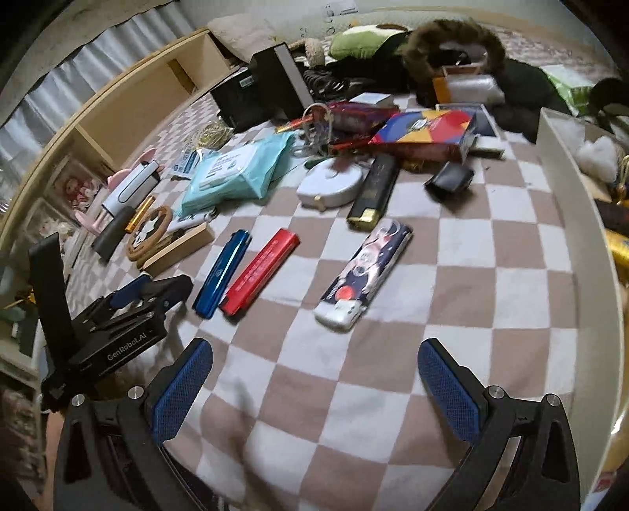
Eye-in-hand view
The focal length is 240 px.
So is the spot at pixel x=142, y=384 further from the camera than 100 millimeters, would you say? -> Yes
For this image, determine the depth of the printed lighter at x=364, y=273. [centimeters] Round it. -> The printed lighter at x=364, y=273 sits about 14 centimeters away.
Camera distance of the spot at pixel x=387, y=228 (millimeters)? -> 150 millimeters, roughly.
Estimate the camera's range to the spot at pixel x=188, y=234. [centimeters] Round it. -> I'd estimate 22 centimeters.
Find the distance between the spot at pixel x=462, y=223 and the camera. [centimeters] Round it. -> It's roughly 14 centimeters from the lens.
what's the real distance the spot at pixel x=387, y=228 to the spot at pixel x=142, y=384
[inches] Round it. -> It's about 10 inches.
